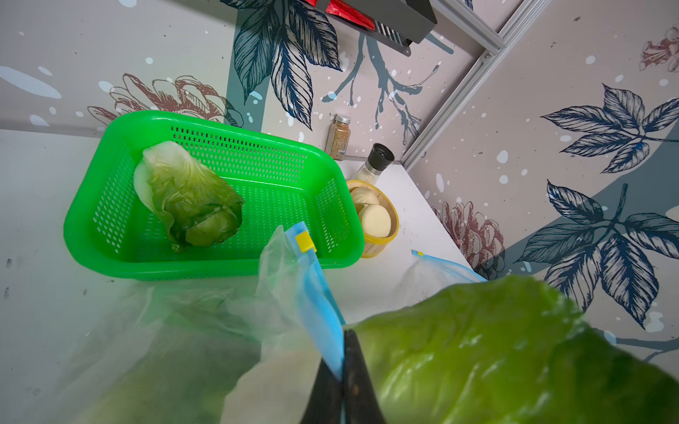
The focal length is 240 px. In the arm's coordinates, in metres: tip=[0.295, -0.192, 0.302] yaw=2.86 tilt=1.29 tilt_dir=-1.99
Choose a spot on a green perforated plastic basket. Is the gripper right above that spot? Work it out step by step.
Green perforated plastic basket: pixel (257, 154)
Spot straight below the gripper: (226, 423)
Offset right in the image ≈ -0.072 m (as if seen from straight overhead; perspective puts the point's pixel right of the landing spot)
Offset up in the image ≈ 0.374 m
Image right, in the arm's axes = (cos(yaw), sin(yaw)) = (cos(2.86), sin(2.86)) = (-0.961, 0.278)
Image up, in the arm's axes = (-sin(yaw), cos(yaw)) = (-0.278, -0.961)
Move = offset right × image right + offset up × image up = -0.072 × (-0.961, 0.278) + 0.374 × (-0.278, -0.961) = (-0.035, -0.379) m
New position = tip + move = (0.295, -0.192) + (-0.035, -0.379) = (0.260, -0.571) m
Length of the move = √((-0.035)² + (-0.379)²) = 0.381 m
Lined up (within 0.02 m)? 0.381 ≥ 0.02, so no
